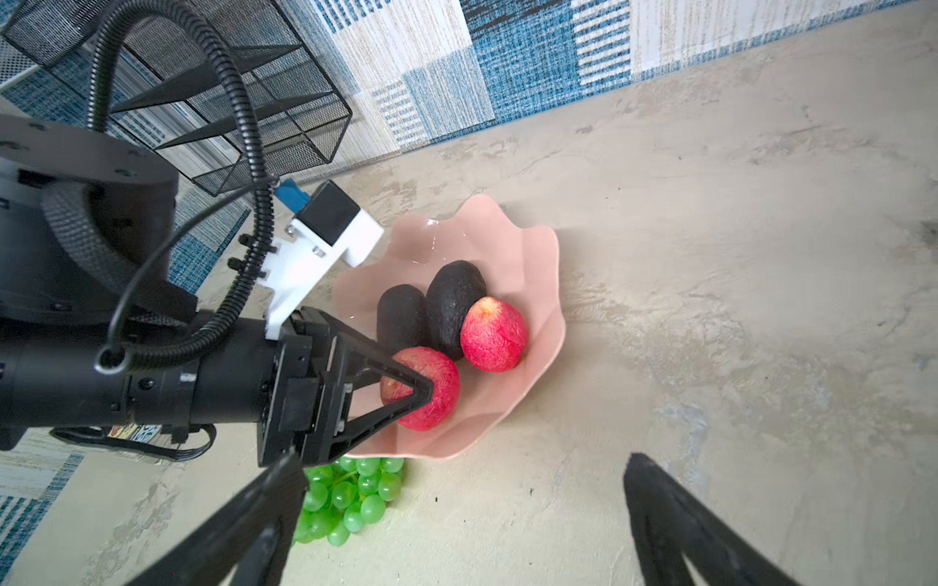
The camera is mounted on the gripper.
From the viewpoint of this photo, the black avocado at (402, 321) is 31.0 cm away.
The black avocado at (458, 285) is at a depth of 29.9 cm.
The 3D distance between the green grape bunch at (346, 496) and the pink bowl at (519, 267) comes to 23.5 cm.
